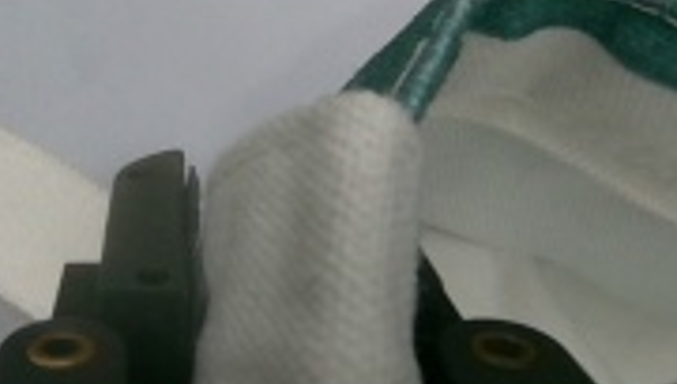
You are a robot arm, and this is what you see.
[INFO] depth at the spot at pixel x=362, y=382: 2.9 inches
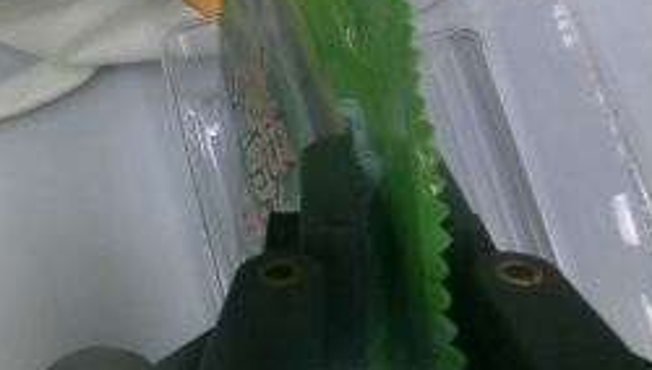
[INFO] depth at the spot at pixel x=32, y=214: 10.5 inches
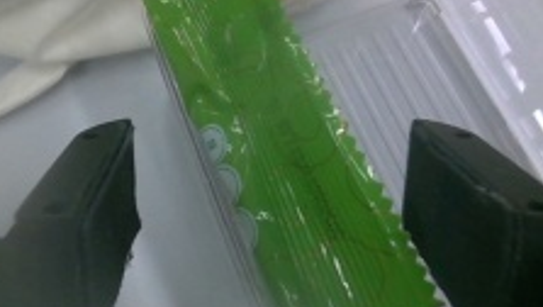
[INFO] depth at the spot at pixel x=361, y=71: 10.7 inches
